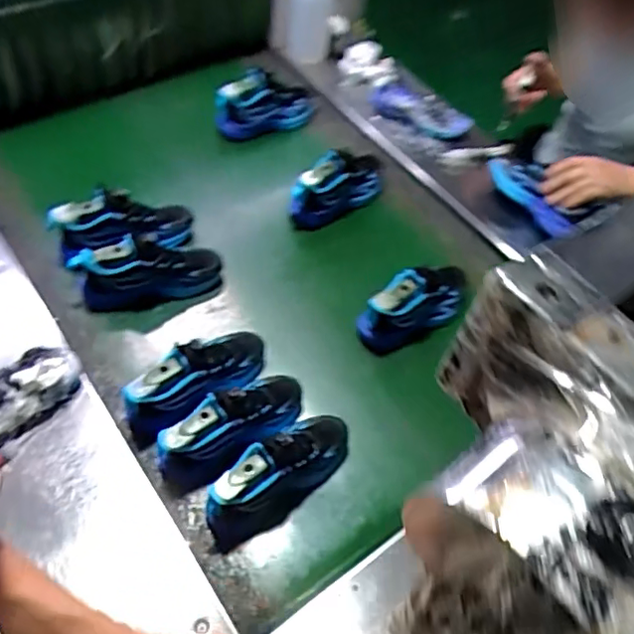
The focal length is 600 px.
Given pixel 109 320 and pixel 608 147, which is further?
pixel 608 147

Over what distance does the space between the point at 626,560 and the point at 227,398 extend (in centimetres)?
69.3

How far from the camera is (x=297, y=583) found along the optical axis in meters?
0.84

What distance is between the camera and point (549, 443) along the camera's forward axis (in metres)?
0.25

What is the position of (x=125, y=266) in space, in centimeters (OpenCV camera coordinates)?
(-32.6, -8.6, 103.1)

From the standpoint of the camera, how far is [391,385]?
1.08 meters

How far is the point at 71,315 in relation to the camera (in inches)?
41.93

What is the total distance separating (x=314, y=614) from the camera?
80.5 cm

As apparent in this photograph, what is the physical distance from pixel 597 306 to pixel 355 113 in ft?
4.95

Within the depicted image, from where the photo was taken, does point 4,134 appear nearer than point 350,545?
No

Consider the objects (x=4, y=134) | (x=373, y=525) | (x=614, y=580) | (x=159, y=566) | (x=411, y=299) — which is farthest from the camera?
(x=4, y=134)

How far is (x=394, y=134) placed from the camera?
167.7 cm

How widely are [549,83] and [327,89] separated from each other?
1.951ft

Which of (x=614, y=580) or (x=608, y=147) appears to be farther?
(x=608, y=147)

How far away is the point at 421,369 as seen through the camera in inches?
43.02

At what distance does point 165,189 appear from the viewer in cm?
128.3

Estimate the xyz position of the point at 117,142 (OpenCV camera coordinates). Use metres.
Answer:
(-0.429, -0.376, 1.304)

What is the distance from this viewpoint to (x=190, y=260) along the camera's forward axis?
3.608ft

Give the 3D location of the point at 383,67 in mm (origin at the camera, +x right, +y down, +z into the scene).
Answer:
(202, -765, 1851)

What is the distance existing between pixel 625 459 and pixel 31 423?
2.833 feet

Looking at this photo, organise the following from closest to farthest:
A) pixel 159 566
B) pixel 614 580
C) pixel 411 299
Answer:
pixel 614 580 < pixel 159 566 < pixel 411 299

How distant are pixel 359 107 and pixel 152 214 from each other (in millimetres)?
805

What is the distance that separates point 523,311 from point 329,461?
0.69 m
